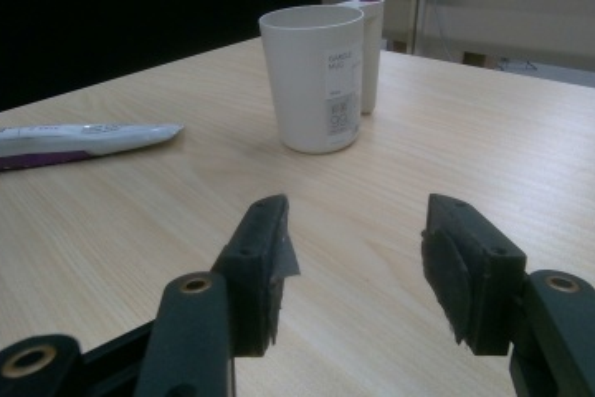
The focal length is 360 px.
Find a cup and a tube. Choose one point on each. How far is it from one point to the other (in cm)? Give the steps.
Cup: pixel (318, 78), depth ≈ 24.5 cm
Tube: pixel (65, 139), depth ≈ 28.8 cm
Offset in the image plane ≈ 20.8 cm
Depth offset = 28.8 − 24.5 = 4.3 cm
Distance = √(offset in the image plane² + depth offset²) = √(20.8² + 4.3²) = 21.2 cm
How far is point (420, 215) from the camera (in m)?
0.227
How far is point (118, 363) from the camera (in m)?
0.063
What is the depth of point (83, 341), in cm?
16.5
